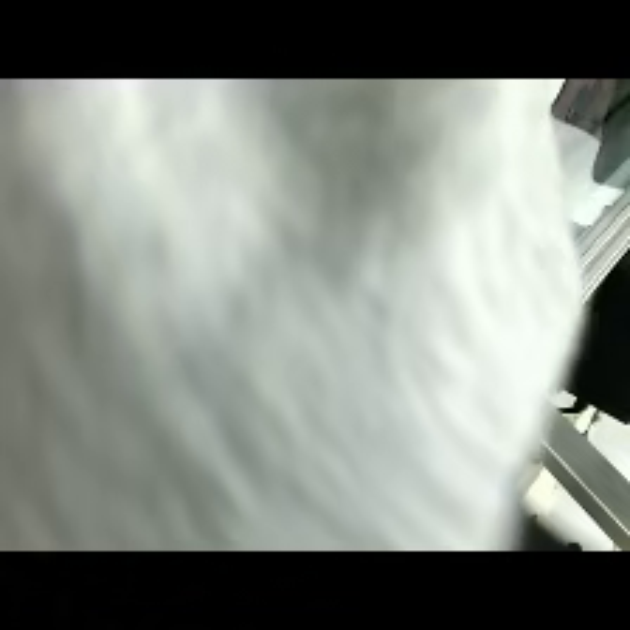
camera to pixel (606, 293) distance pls about 54.4 centimeters
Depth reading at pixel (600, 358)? about 56.1 centimeters
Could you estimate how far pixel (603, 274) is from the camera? about 53.5 centimeters
